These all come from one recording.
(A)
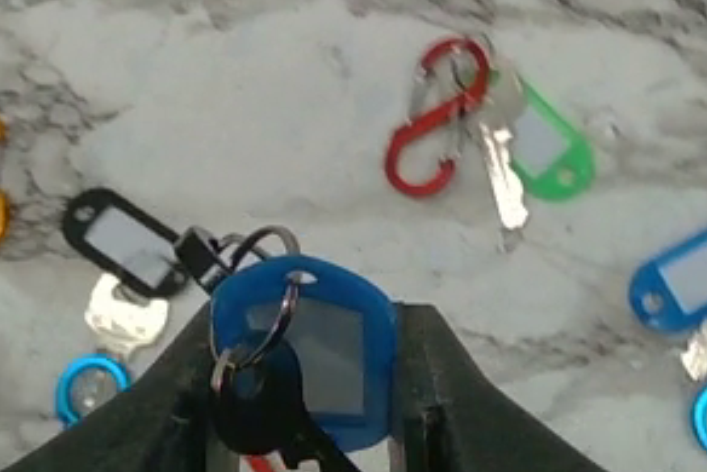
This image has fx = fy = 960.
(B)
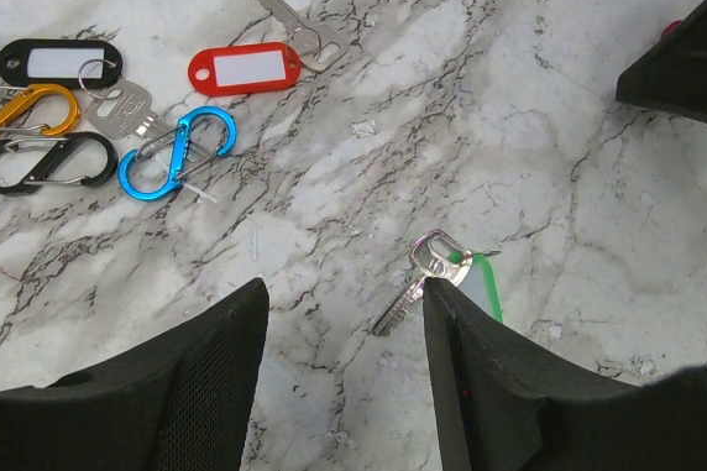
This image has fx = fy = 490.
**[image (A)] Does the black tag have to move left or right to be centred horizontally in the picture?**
Right.

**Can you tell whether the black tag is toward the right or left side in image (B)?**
Left.

